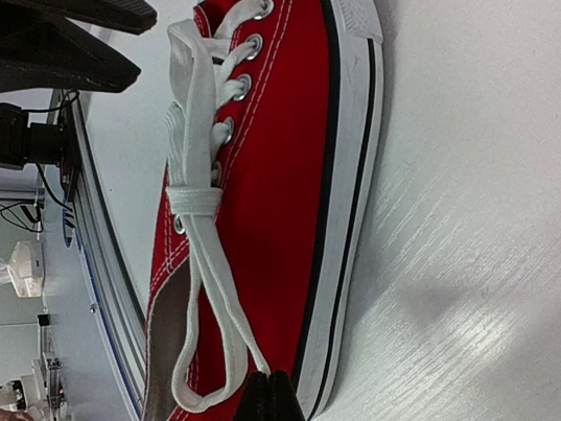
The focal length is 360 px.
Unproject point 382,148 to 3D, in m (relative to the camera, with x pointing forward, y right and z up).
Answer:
(0.129, 0.038, 0.023)

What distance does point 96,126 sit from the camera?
0.416 metres

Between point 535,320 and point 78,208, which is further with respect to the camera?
point 78,208

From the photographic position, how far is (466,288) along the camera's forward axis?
0.105m

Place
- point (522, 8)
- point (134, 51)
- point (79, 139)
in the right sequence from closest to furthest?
point (522, 8)
point (134, 51)
point (79, 139)

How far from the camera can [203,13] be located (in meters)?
0.140

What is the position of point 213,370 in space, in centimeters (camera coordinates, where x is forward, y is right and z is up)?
(10.7, -2.1, -5.2)

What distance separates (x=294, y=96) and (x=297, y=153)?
1.8 cm

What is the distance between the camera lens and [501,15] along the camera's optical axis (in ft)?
0.303

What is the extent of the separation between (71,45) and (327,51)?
0.103m

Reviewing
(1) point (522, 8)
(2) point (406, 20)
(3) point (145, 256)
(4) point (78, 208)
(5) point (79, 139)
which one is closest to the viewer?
(1) point (522, 8)

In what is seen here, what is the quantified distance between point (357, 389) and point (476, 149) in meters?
0.102

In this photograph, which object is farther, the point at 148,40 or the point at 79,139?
the point at 79,139

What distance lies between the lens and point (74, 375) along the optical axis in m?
0.502

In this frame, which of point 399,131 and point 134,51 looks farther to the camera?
point 134,51

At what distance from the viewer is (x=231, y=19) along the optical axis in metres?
0.121

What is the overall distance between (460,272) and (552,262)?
31mm

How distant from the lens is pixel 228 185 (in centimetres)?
11.2

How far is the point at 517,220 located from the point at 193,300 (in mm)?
104

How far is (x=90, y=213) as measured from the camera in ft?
1.235

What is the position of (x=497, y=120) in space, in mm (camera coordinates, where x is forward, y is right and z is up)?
(97, 69, 28)

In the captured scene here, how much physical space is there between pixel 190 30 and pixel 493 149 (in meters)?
0.115

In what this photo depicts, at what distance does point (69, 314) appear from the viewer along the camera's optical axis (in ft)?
1.597
